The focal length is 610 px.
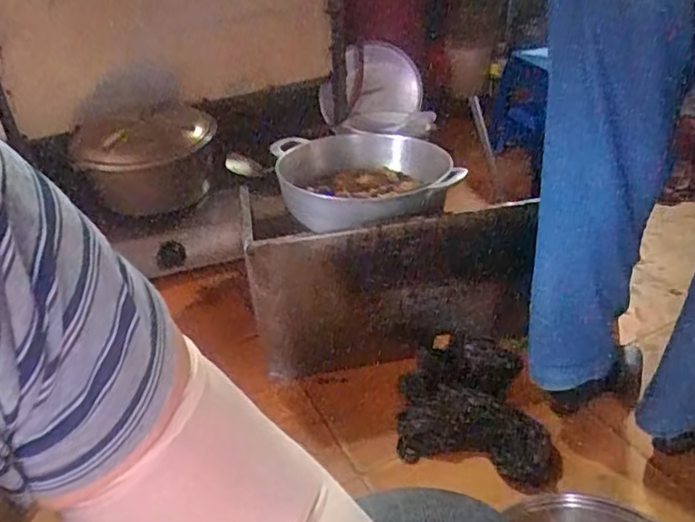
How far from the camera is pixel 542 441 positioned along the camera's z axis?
0.966m

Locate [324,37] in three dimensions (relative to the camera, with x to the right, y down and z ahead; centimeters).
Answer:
(-7.2, -68.4, 187.0)

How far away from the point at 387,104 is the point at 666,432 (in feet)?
4.828

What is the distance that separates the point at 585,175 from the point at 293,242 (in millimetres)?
461

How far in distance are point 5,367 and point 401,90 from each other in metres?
2.006

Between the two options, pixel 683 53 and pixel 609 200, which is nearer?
pixel 683 53

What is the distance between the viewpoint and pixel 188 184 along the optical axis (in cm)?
156.5

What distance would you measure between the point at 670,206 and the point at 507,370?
2.754 ft

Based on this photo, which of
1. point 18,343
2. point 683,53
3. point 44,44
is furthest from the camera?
point 44,44

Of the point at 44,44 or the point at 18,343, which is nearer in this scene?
the point at 18,343

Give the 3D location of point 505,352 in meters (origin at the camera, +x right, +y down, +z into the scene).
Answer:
(0.295, 0.172, 1.145)

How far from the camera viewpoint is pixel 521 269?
1.031 metres

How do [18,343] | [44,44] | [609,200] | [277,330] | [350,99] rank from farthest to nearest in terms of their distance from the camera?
[350,99] > [44,44] > [277,330] > [609,200] > [18,343]

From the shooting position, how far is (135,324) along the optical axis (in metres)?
0.229

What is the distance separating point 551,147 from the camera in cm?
75.8

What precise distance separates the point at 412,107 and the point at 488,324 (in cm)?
115.3

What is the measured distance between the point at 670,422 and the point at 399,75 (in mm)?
1408

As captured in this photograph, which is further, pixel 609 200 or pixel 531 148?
pixel 531 148

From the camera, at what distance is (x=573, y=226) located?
854 millimetres

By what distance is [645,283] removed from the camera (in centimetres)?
137.5

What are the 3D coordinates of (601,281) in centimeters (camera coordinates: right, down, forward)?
(37.9, 3.1, 91.2)

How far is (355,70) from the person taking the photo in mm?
2088

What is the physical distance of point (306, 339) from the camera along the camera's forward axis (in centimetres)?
112.5
